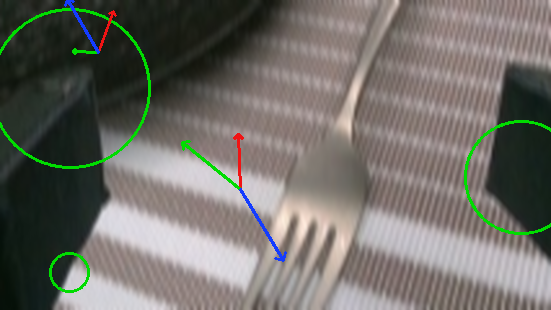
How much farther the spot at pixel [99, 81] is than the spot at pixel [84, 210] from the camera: 3.5 inches.
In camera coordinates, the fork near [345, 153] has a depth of 6.7 inches.
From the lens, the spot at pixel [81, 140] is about 3.6 inches away.
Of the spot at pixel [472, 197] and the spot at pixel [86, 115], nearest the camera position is the spot at pixel [86, 115].
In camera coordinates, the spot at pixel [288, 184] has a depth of 6.7 inches.
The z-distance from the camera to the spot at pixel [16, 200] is 2.8 inches.
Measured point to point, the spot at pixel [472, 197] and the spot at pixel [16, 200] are 4.9 inches apart.
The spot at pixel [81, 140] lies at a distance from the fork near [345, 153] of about 3.7 inches.
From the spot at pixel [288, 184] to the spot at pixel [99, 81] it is 2.8 inches.
